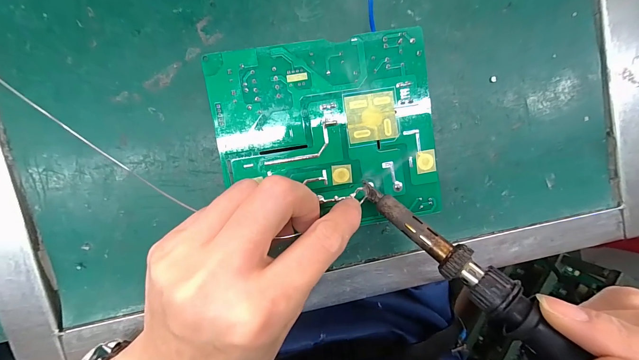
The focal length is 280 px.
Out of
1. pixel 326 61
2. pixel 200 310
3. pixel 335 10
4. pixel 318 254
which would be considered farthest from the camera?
pixel 335 10

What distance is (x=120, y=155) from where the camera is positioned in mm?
180

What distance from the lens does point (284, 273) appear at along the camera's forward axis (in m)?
0.11

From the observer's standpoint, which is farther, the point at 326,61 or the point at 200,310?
the point at 326,61

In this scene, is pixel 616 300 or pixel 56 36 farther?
pixel 56 36

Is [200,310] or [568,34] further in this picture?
[568,34]

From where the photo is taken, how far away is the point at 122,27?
0.575 feet

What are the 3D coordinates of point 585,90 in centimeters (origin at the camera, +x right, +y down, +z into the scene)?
(18.7, -6.2, 19.5)

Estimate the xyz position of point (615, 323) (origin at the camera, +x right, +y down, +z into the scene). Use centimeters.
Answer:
(10.9, 5.3, 10.3)

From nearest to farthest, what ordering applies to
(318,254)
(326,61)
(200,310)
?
(200,310) → (318,254) → (326,61)

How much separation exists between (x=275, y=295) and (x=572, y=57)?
0.813ft

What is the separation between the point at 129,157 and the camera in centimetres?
18.0

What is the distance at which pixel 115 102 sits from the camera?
178mm

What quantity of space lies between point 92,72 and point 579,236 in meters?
0.35

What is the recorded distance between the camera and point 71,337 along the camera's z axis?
184 mm

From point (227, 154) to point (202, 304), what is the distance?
0.296ft

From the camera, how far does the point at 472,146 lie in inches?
7.65

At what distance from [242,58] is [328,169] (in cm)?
8.1

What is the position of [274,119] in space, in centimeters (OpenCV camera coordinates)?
(-2.7, -3.6, 16.4)

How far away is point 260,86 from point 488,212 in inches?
6.99

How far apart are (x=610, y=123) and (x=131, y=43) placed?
0.33 metres

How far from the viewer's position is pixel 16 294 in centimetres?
17.6

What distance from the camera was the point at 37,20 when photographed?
172 mm
